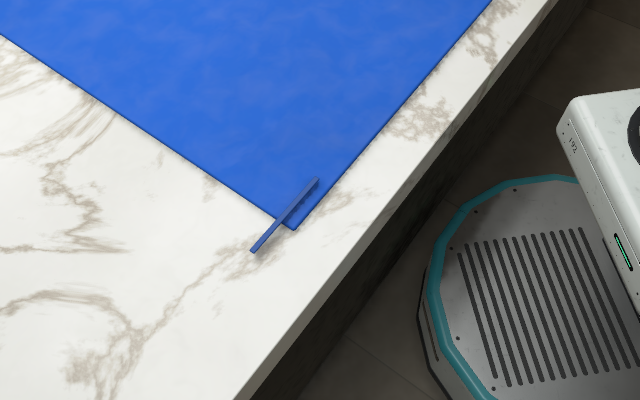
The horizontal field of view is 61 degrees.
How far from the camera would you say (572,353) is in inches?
42.90

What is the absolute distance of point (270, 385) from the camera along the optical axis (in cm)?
102.5

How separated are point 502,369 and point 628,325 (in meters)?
0.286

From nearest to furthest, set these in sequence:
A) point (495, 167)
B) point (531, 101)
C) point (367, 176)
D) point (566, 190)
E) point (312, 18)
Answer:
point (367, 176), point (312, 18), point (566, 190), point (495, 167), point (531, 101)

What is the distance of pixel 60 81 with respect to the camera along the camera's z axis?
811 mm

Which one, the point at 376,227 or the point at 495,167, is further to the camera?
the point at 495,167

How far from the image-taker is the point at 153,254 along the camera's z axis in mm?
660

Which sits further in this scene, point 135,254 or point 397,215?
point 397,215

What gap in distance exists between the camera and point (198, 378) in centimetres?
58.3

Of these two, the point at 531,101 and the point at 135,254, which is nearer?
the point at 135,254

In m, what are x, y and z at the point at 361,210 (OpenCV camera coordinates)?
(0.052, 0.013, 0.680)

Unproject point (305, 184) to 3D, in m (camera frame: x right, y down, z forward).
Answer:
(-0.019, -0.020, 0.693)

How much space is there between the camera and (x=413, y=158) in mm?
717

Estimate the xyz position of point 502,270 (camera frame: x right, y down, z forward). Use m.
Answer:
(0.400, 0.155, 1.185)

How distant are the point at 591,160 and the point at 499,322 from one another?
533 millimetres

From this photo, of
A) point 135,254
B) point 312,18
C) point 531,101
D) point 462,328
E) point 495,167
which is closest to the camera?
point 135,254

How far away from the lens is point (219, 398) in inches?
22.52

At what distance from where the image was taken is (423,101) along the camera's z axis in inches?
30.15

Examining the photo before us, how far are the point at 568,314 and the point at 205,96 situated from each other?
0.863 m

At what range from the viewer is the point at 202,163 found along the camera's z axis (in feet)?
2.349

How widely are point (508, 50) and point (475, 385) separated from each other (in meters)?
0.645

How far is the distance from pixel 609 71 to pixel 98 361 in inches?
71.48

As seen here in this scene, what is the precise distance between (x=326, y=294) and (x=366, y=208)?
118 millimetres
